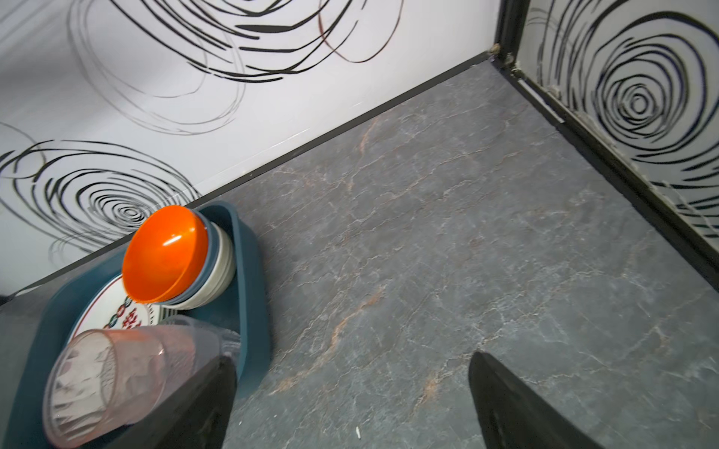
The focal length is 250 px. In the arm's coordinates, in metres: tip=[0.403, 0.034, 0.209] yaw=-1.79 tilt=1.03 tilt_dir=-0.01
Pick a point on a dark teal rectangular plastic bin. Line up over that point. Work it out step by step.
Dark teal rectangular plastic bin: pixel (225, 314)
Where the gripper would land: (412, 373)
Offset right in the picture ~ -0.250 m
Offset up in the picture ~ 0.072 m
Picture right, in the arm's axes = (cos(yaw), sin(yaw)) = (cos(-1.79), sin(-1.79)) = (-0.217, -0.976)
Picture up, in the arm's axes = (-sin(yaw), cos(yaw)) = (0.976, -0.217)
Move = offset right * picture right + offset up * picture up = -0.250 * (-0.217, -0.976) + 0.072 * (0.976, -0.217) = (0.125, 0.228) m
Target = tip + move = (0.403, 0.034) + (0.125, 0.228) = (0.528, 0.262) m
Distance to move = sqrt(0.125**2 + 0.228**2) = 0.260 m
Already lined up (within 0.02 m)? 0.260 >= 0.02, so no
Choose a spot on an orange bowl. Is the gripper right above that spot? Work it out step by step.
Orange bowl: pixel (163, 262)
Where the gripper would land: (412, 373)
Offset right in the picture ~ -0.292 m
Offset up in the picture ~ 0.120 m
Picture right, in the arm's axes = (cos(yaw), sin(yaw)) = (cos(-1.79), sin(-1.79)) = (-0.217, -0.976)
Picture up, in the arm's axes = (-sin(yaw), cos(yaw)) = (0.976, -0.217)
Move = offset right * picture right + offset up * picture up = -0.292 * (-0.217, -0.976) + 0.120 * (0.976, -0.217) = (0.180, 0.259) m
Target = tip + move = (0.403, 0.034) + (0.180, 0.259) = (0.583, 0.293) m
Distance to move = sqrt(0.180**2 + 0.259**2) = 0.315 m
Lined up (within 0.02 m)? 0.315 >= 0.02, so no
